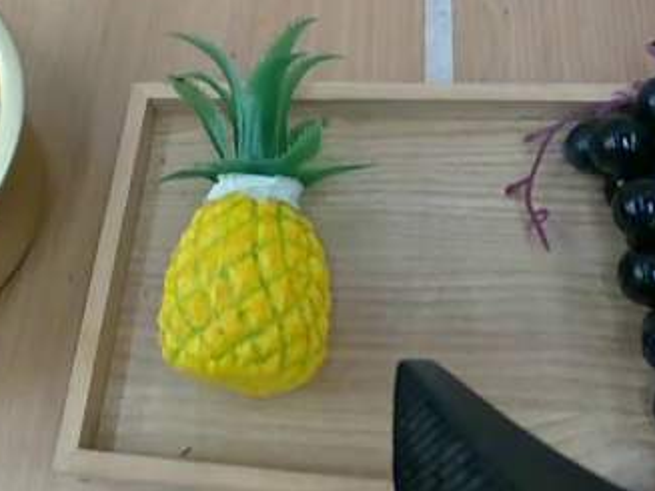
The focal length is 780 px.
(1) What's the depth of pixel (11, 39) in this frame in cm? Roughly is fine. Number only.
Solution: 28
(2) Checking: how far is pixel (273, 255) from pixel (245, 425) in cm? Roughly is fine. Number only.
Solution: 7
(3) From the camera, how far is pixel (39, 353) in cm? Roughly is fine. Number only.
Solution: 31
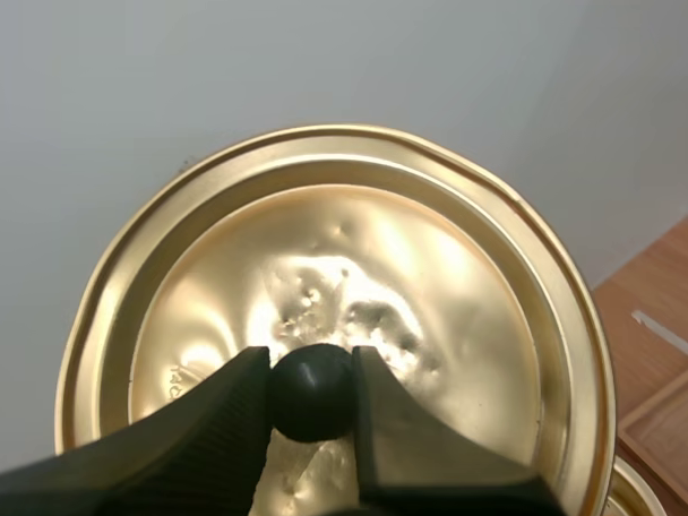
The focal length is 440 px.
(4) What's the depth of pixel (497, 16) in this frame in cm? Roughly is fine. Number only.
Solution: 32
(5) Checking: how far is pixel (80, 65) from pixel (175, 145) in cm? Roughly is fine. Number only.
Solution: 6
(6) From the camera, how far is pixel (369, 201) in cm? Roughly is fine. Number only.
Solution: 15
